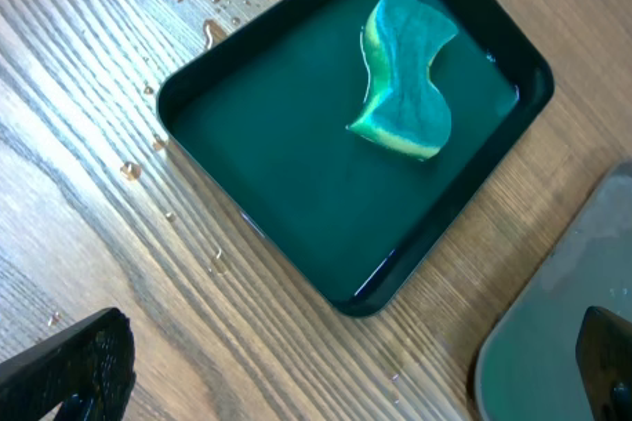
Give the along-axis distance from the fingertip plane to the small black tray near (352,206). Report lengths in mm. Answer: 206 mm
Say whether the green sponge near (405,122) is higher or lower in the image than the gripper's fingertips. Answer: Higher
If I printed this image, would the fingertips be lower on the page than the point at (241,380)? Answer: No
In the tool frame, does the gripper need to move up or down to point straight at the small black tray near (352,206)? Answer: Down
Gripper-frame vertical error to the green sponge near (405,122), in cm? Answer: Down by 3 cm
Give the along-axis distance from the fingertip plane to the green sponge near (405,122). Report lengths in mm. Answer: 230 mm
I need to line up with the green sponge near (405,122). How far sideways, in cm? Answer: Right by 3 cm
